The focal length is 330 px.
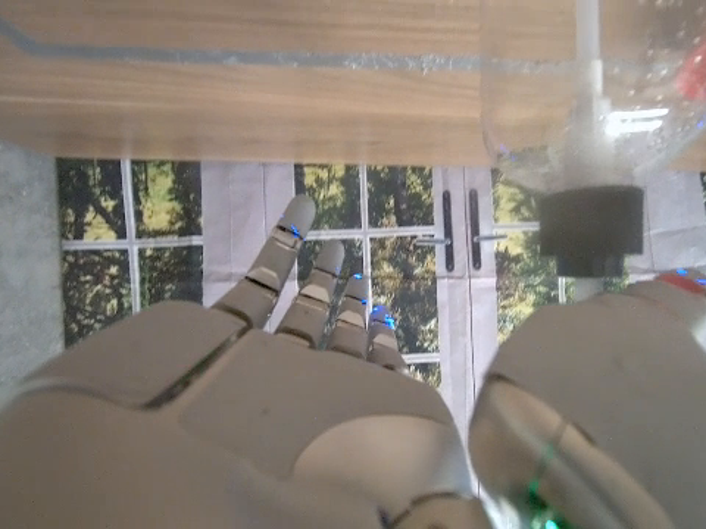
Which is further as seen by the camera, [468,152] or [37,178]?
[37,178]

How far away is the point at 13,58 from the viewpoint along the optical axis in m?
0.354

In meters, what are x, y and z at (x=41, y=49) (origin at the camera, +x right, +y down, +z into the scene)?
(-0.272, -0.176, 0.338)

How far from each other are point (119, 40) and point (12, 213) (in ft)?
1.345

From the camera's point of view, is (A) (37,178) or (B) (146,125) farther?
(A) (37,178)

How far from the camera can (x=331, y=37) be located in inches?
11.03

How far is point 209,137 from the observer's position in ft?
1.650

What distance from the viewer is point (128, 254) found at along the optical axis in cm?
61.7

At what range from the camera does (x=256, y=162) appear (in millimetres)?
589

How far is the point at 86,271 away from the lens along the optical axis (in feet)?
2.041

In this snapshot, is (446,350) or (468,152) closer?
(468,152)

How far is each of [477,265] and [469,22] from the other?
36.3 centimetres

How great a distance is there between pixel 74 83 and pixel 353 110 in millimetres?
288

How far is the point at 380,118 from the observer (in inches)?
15.96

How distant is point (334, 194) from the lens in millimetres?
576

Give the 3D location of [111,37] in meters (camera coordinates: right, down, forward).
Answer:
(-0.200, -0.176, 0.313)

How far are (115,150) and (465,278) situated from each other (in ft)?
1.959

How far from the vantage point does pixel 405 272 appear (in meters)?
0.557

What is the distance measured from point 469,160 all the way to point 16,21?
1.651 ft

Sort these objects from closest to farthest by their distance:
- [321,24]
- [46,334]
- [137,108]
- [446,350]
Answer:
1. [321,24]
2. [137,108]
3. [446,350]
4. [46,334]

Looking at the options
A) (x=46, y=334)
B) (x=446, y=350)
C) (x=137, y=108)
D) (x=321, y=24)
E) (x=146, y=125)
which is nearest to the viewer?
(x=321, y=24)

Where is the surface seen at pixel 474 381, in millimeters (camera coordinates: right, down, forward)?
(208, 184, 534)

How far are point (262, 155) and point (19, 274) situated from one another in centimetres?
40.2
